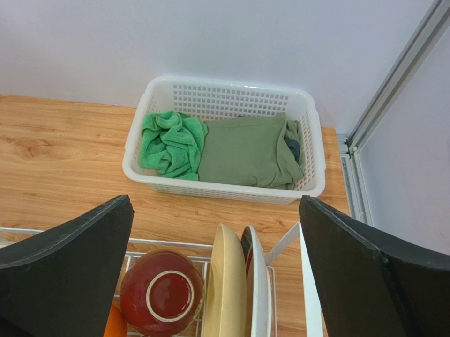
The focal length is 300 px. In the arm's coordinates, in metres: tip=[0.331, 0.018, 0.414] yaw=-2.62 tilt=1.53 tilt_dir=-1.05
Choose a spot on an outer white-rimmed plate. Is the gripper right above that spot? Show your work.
Outer white-rimmed plate: pixel (257, 283)
Where the gripper would land: (202, 325)
Gap right in the picture ≈ 0.044 m
Gap up in the picture ≈ 0.000 m
Picture right, in the arm's axes = (cos(yaw), sin(yaw)) = (cos(-2.62), sin(-2.62)) = (-0.867, -0.498)
Picture up, in the arm's axes = (-sin(yaw), cos(yaw)) = (0.498, -0.867)
Move = gap right * picture right + gap up * picture up = 0.044 * (-0.867, -0.498) + 0.000 * (0.498, -0.867) = (-0.038, -0.022) m
Goal = tip + move = (0.331, 0.018) + (-0.038, -0.022) = (0.293, -0.004) m
Length of the move = sqrt((-0.038)^2 + (-0.022)^2) = 0.044 m
Lined up (within 0.02 m)? 0.044 >= 0.02, so no
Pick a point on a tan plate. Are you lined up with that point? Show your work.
Tan plate: pixel (226, 282)
Where the gripper would land: (202, 325)
Gap right in the picture ≈ 0.019 m
Gap up in the picture ≈ 0.009 m
Picture right, in the arm's axes = (cos(yaw), sin(yaw)) = (cos(-2.62), sin(-2.62)) = (-0.867, -0.498)
Picture up, in the arm's axes = (-sin(yaw), cos(yaw)) = (0.498, -0.867)
Move = gap right * picture right + gap up * picture up = 0.019 * (-0.867, -0.498) + 0.009 * (0.498, -0.867) = (-0.012, -0.017) m
Goal = tip + move = (0.331, 0.018) + (-0.012, -0.017) = (0.319, 0.001) m
Length of the move = sqrt((-0.012)^2 + (-0.017)^2) = 0.021 m
Lined up (within 0.02 m)? 0.021 >= 0.02, so no
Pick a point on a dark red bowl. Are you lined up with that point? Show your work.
Dark red bowl: pixel (161, 283)
Where the gripper would land: (202, 325)
Gap right in the picture ≈ -0.053 m
Gap up in the picture ≈ 0.032 m
Picture right, in the arm's axes = (cos(yaw), sin(yaw)) = (cos(-2.62), sin(-2.62)) = (-0.867, -0.498)
Picture up, in the arm's axes = (-sin(yaw), cos(yaw)) = (0.498, -0.867)
Move = gap right * picture right + gap up * picture up = -0.053 * (-0.867, -0.498) + 0.032 * (0.498, -0.867) = (0.062, -0.001) m
Goal = tip + move = (0.331, 0.018) + (0.062, -0.001) = (0.393, 0.017) m
Length of the move = sqrt(0.062^2 + (-0.001)^2) = 0.062 m
Lined up (within 0.02 m)? 0.062 >= 0.02, so no
